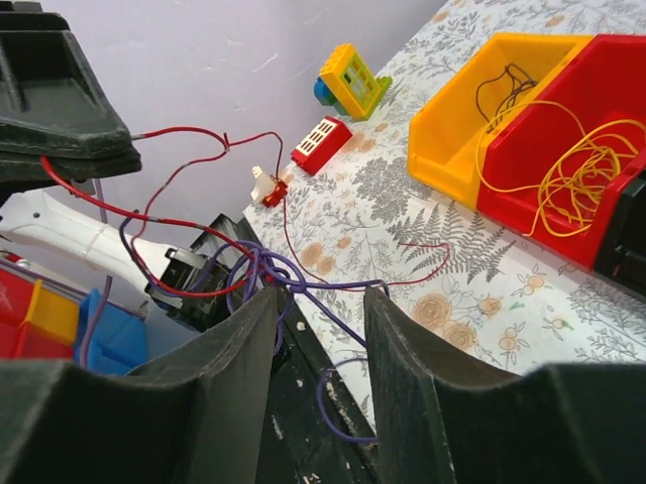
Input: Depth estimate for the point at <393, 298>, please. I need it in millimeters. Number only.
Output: 428
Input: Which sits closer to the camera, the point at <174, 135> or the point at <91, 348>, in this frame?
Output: point at <91, 348>
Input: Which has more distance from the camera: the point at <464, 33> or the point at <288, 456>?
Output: point at <464, 33>
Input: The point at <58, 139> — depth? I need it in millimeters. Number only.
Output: 106
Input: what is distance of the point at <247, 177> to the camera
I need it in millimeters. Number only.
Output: 797
